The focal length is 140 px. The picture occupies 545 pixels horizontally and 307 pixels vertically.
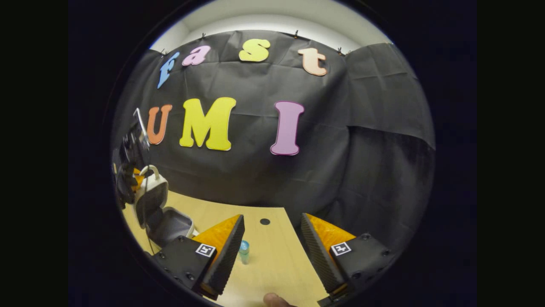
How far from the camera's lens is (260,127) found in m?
0.69

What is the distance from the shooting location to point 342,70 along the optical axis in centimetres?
65.6

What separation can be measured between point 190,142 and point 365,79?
3.788ft

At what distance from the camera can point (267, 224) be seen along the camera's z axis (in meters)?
0.66

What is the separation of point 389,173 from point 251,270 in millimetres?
814

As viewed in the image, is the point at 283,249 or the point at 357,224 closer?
the point at 283,249

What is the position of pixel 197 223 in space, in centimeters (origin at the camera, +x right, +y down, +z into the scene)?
(-35.7, 31.4, 56.4)

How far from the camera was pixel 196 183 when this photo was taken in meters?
0.73

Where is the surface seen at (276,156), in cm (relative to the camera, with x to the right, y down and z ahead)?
(3.4, -6.4, 75.1)

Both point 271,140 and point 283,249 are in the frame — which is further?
point 271,140

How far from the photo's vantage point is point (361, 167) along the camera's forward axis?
720mm

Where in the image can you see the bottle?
[244, 251]

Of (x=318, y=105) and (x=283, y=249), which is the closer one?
(x=283, y=249)

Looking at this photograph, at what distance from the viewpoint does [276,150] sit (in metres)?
0.73

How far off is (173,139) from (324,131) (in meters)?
0.89

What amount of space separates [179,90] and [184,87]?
0.122 feet

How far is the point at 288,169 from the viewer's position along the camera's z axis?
2.573 ft

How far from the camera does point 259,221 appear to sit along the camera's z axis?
2.209 feet
